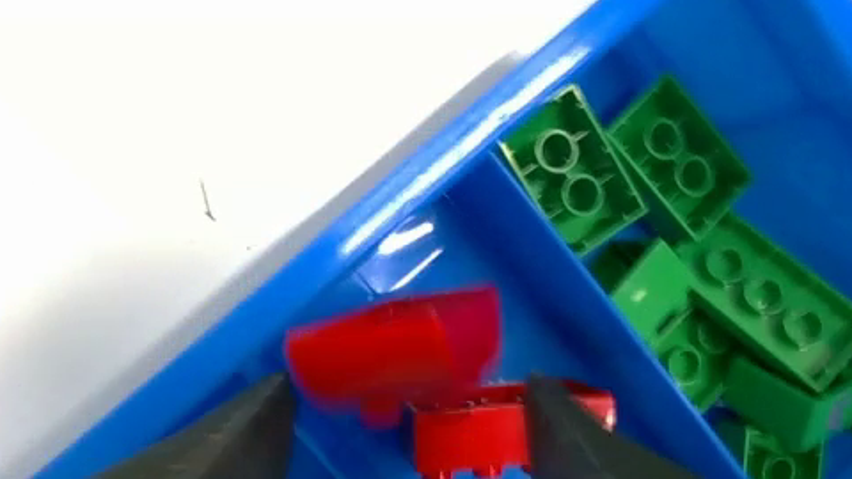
Query: If the gripper's shell got scuffed by the top green brick at (x=689, y=172), which side, left or right in the camera's view, would the scuff least likely be on?
Result: left
Query: Which half of the photo could be discarded by mistake without losing the top green brick at (x=689, y=172), right or left?
Result: left
